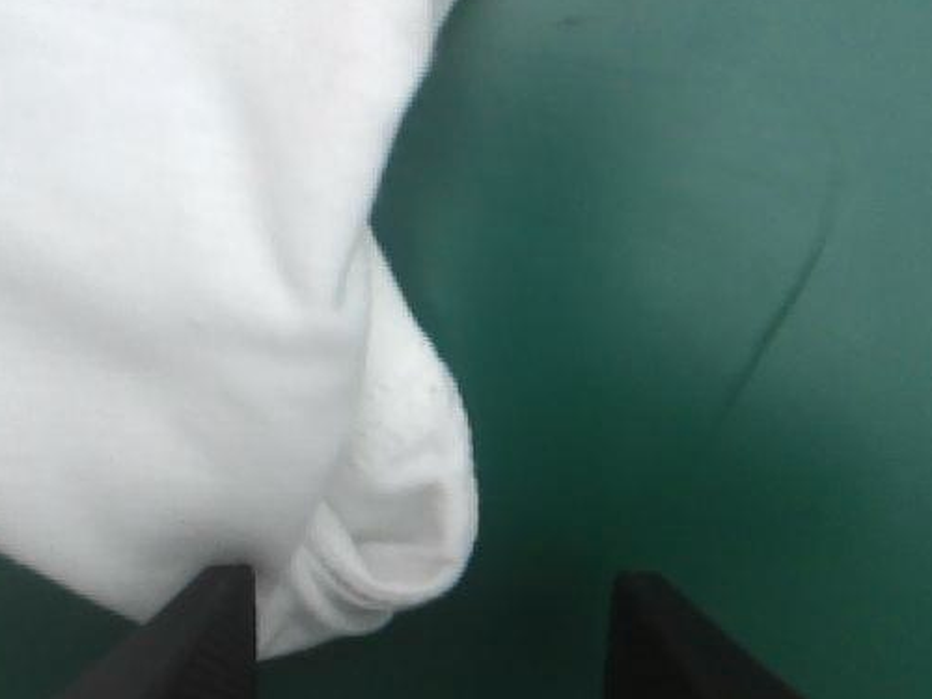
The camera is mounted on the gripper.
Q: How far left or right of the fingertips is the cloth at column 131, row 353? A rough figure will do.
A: 4 centimetres to the left, approximately.
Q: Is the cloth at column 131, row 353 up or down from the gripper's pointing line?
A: Shift up.
